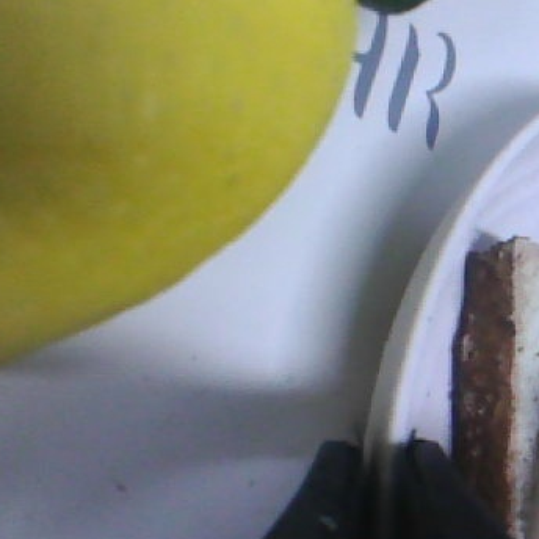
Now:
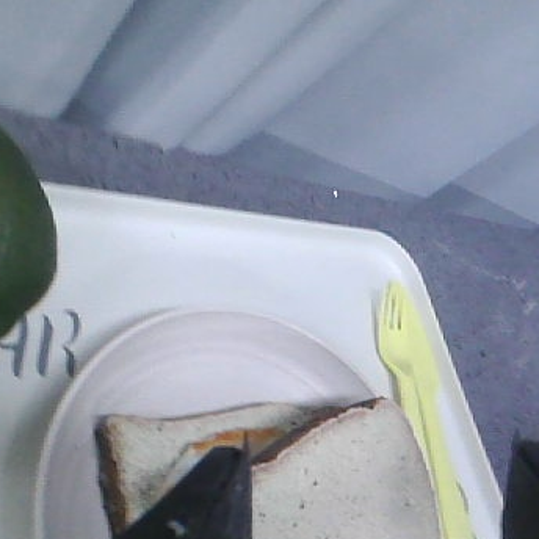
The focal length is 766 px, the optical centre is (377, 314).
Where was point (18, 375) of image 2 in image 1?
[359, 112]
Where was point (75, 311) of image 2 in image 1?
[452, 37]
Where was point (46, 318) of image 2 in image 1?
[412, 33]
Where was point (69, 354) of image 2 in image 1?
[433, 109]
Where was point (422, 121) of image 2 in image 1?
out of view
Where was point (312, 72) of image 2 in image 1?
out of view
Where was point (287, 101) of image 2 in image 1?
out of view
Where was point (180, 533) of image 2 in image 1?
on the gripper
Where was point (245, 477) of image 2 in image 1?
on the gripper
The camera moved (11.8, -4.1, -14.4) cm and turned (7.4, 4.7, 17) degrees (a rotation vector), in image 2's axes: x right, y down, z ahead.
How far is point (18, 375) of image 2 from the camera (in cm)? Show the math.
Same point in image 1: (359, 112)
Lens distortion: small
With the camera's turn undone = (359, 112) rotated by (-7.4, -4.7, -17) degrees = (255, 235)
Disparity in x = 255 - 18 = 237 px
Pixels from centre = 255 - 377 = -122 px
Depth = (focal length × move right - pixels from centre × move ahead) / disparity = (766 × 11.8 - (-122) × (-14.4)) / 237 = (9038.8 - 1756.8) / 237 = 7282 / 237 = 30.7 cm
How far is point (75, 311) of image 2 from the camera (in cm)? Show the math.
Same point in image 1: (452, 37)
Lens distortion: small
With the camera's turn undone = (452, 37) rotated by (-7.4, -4.7, -17) degrees = (321, 143)
Disparity in x = 321 - 75 = 246 px
Pixels from centre = 321 - 377 = -56 px
Depth = (focal length × move right - pixels from centre × move ahead) / disparity = (766 × 11.8 - (-56) × (-14.4)) / 246 = (9038.8 - 806.4) / 246 = 8232.4 / 246 = 33.5 cm
